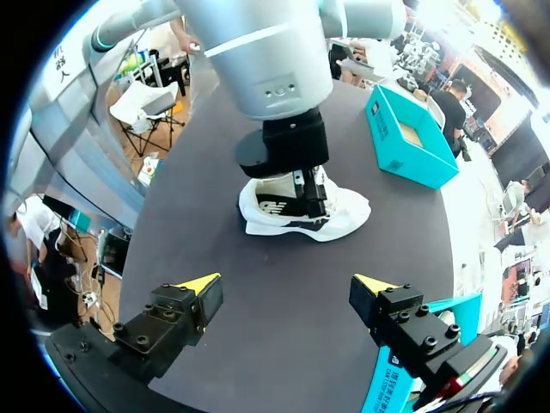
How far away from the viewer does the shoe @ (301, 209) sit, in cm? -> 35.8 cm.
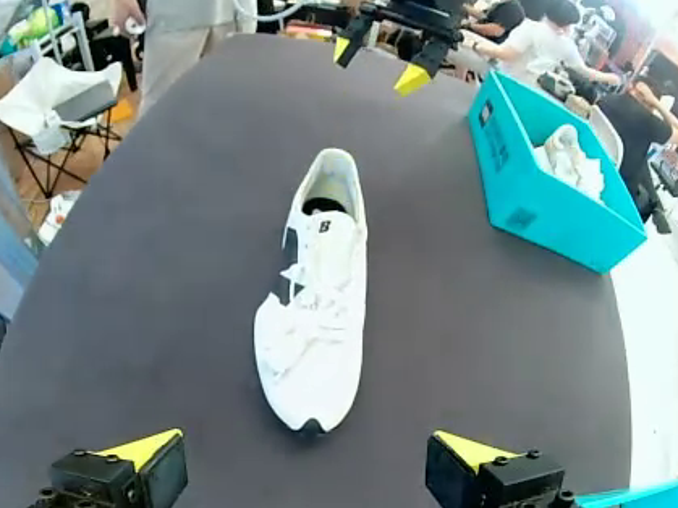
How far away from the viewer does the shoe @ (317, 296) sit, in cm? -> 30.1 cm.
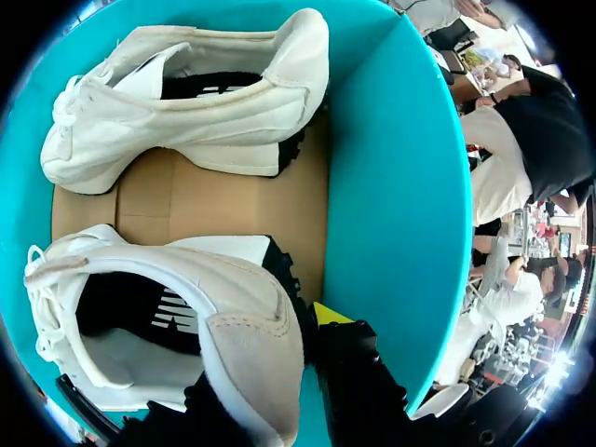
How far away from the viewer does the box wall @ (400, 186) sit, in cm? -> 9.4 cm.
